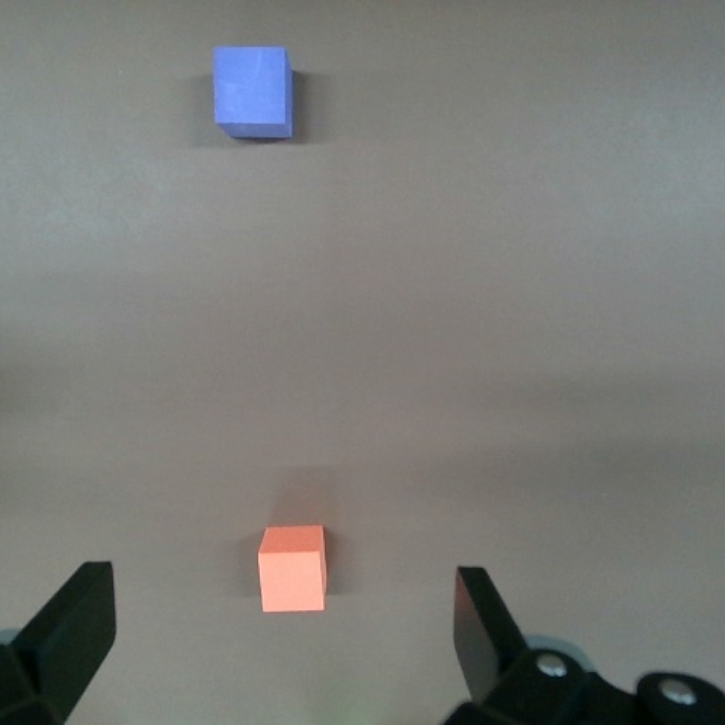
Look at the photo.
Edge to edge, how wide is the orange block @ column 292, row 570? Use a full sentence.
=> The true width of the orange block @ column 292, row 570 is 0.065 m.
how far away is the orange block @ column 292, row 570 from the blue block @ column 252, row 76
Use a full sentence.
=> The actual distance between the blue block @ column 252, row 76 and the orange block @ column 292, row 570 is close to 0.449 m.
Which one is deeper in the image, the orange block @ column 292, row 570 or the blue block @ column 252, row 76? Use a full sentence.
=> Between the blue block @ column 252, row 76 and the orange block @ column 292, row 570, the greater distance from the camera belongs to the orange block.
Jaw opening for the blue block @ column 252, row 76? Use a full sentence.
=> The physical width of the blue block @ column 252, row 76 comes out to 0.065 m.
